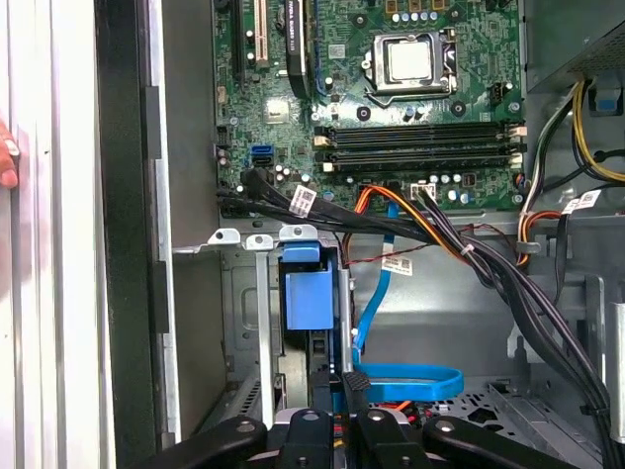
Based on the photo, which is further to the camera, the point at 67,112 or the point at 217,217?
the point at 67,112

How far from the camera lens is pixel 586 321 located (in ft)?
0.993

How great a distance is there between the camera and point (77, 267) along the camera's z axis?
0.356m

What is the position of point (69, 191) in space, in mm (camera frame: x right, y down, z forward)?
(-223, -39, 357)

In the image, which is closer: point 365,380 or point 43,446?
point 365,380

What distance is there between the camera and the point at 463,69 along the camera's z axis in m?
0.317

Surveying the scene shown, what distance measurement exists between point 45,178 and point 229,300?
0.677 ft

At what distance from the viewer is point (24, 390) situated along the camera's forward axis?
1.178 ft

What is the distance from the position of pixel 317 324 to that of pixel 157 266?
0.252 ft

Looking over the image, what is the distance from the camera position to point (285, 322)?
0.184 m

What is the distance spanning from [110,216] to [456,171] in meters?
0.253

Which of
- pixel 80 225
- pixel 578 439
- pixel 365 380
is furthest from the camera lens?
pixel 80 225

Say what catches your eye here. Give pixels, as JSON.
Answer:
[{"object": "blue flat cable", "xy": [414, 391]}]

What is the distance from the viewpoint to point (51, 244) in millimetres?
358

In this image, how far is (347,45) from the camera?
1.060 ft

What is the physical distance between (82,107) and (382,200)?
0.284 m

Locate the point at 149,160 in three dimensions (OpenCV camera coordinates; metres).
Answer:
(-0.072, -0.033, 0.173)

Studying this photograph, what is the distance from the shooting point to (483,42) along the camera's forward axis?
31.6 cm
